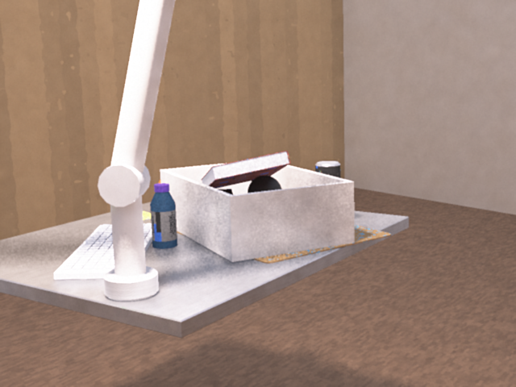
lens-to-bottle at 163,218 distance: 1.46 m
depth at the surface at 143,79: 1.11 m
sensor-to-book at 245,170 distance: 1.47 m
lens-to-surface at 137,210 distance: 1.16 m
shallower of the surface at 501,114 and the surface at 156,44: the surface at 156,44
